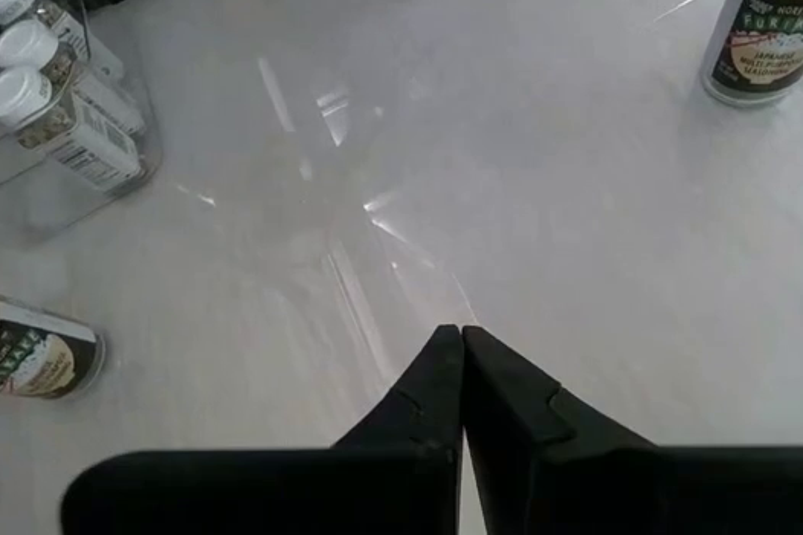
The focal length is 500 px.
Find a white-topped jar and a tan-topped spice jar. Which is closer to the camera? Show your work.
White-topped jar: pixel (28, 46), depth ≈ 36.3 cm
Tan-topped spice jar: pixel (0, 349), depth ≈ 29.2 cm
Compare the depths: 29.2 < 36.3
Answer: tan-topped spice jar
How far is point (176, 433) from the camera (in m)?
0.33
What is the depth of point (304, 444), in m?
0.31
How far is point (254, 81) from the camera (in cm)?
44.7
